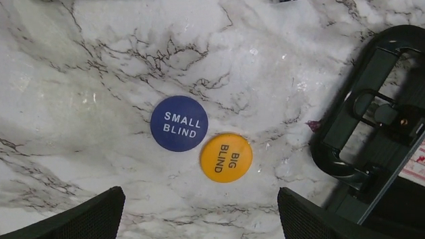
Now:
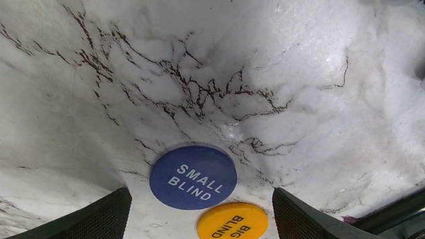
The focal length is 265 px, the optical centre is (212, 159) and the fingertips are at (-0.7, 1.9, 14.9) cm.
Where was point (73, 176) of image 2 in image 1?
[107, 148]
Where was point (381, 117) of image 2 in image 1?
[270, 34]
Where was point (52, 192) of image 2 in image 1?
[98, 166]
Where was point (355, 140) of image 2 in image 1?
[266, 56]
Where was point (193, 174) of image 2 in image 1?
[176, 117]
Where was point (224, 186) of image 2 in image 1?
[200, 121]
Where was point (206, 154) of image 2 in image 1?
[178, 101]
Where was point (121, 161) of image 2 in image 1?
[130, 126]
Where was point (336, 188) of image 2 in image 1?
[281, 98]
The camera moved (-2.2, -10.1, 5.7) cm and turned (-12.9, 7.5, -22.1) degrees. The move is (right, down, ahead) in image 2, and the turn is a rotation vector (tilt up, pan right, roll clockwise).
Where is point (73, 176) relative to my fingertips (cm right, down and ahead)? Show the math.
Match in image 1: (107, 148)
Lens distortion: small
Corrected for the turn = (107, 148) rotated by (12.9, -7.5, 22.1) degrees = (84, 34)
Parallax in y = 34 - 176 = -142 px
Pixels from centre = 34 - 159 = -125 px
Depth = (focal length × move down - pixels from centre × move ahead) / parallax = (265 × (-10.1) - (-125) × 5.7) / (-142) = (-2676.5 - (-712.5)) / (-142) = -1964 / (-142) = 13.8 cm
Right of the camera = (x - centre x) × depth / focal length = (73 - 212) × 13.8 / 265 = -7.2 cm
Down from the camera = (y - centre y) × depth / focal length = (176 - 159) × 13.8 / 265 = 0.9 cm
Offset = (right, down, depth) - fingertips = (-7.2, 0.9, 13.8) - (-0.7, 1.9, 14.9) = (-6.5, -1.0, -1.1) cm
Is that point where the fingertips would close? no
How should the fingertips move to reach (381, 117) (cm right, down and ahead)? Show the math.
Match in image 1: (270, 34)
Lens distortion: small
Corrected for the turn = (270, 34) rotated by (12.9, -7.5, 22.1) degrees = (299, -12)
Parallax in y = -12 - 117 = -129 px
Pixels from centre = -12 - 159 = -171 px
Depth = (focal length × move down - pixels from centre × move ahead) / parallax = (265 × (-10.1) - (-171) × 5.7) / (-129) = (-2676.5 - (-974.7)) / (-129) = -1701.8 / (-129) = 13.2 cm
Right of the camera = (x - centre x) × depth / focal length = (381 - 212) × 13.2 / 265 = 8.4 cm
Down from the camera = (y - centre y) × depth / focal length = (117 - 159) × 13.2 / 265 = -2.1 cm
Offset = (right, down, depth) - fingertips = (8.4, -2.1, 13.2) - (-0.7, 1.9, 14.9) = (9.1, -4.0, -1.7) cm
Is that point where the fingertips would close? no
